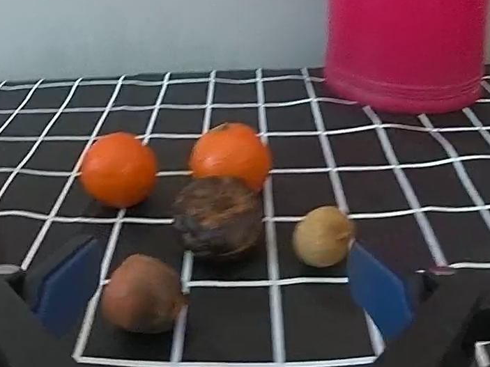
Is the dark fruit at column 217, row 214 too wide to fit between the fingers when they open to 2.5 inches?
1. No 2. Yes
1. No

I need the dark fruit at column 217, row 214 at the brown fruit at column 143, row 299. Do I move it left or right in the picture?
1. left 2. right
1. left

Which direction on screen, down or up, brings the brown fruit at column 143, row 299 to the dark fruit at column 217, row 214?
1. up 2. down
1. up

